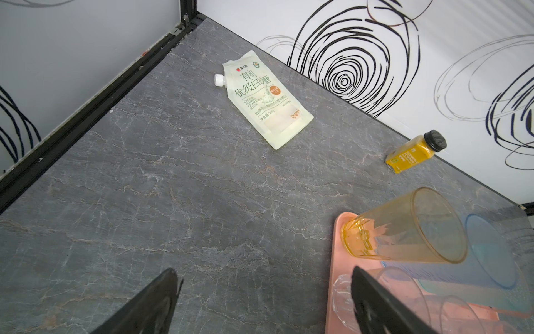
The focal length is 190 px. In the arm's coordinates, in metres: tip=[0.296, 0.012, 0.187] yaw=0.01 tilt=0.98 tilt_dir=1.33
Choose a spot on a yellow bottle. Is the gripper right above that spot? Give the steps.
Yellow bottle: pixel (421, 147)
Going straight down, the gripper lands at: (216, 274)
Offset right in the picture ≈ 0.384 m
Offset up in the picture ≈ 0.215 m
Picture right, in the arm's axes = (cos(yaw), sin(yaw)) = (cos(0.01), sin(0.01)) = (1.000, 0.010)
Picture up, in the arm's axes = (-sin(yaw), cos(yaw)) = (-0.010, 1.000)
Move = offset right × picture right + offset up × picture up = 0.384 × (1.000, 0.010) + 0.215 × (-0.010, 1.000) = (0.382, 0.219) m
Target = tip + move = (0.296, 0.012) + (0.382, 0.219) = (0.678, 0.231) m
Length of the move = √(0.382² + 0.219²) = 0.440 m
Lined up (within 0.02 m)? 0.440 ≥ 0.02, so no
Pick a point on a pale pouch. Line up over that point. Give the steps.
Pale pouch: pixel (258, 94)
Going straight down, the gripper lands at: (216, 274)
Offset right in the picture ≈ 0.049 m
Offset up in the picture ≈ 0.309 m
Picture right, in the arm's axes = (cos(yaw), sin(yaw)) = (cos(0.01), sin(0.01)) = (1.000, 0.010)
Picture up, in the arm's axes = (-sin(yaw), cos(yaw)) = (-0.010, 1.000)
Move = offset right × picture right + offset up × picture up = 0.049 × (1.000, 0.010) + 0.309 × (-0.010, 1.000) = (0.046, 0.309) m
Target = tip + move = (0.296, 0.012) + (0.046, 0.309) = (0.342, 0.321) m
Length of the move = √(0.046² + 0.309²) = 0.312 m
Lined up before the move (within 0.02 m)? 0.312 ≥ 0.02, so no
